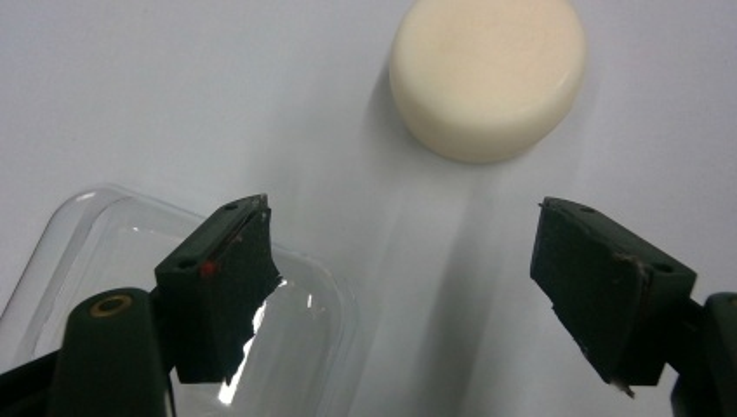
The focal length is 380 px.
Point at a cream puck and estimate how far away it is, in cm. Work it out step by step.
Position in the image: (487, 73)
Edge pixels: (390, 81), (581, 81)
Size in the image = 581 − 390 = 191 px
Actual size ≈ 6.2 cm
Depth = focal length × actual size ÷ size in the image = 380 × 6.2 ÷ 191 = 12.3 cm
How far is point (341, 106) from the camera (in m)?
0.170
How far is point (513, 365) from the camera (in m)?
0.135
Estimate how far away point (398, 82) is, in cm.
13.0
